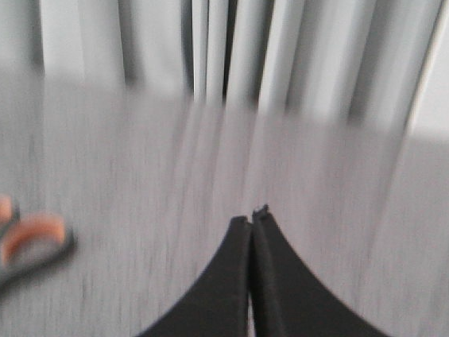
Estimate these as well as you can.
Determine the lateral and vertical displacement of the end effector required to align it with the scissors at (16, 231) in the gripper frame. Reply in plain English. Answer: Go 15 centimetres left and 8 centimetres down.
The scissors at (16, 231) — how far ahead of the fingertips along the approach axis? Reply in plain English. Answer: The scissors at (16, 231): 12 centimetres.
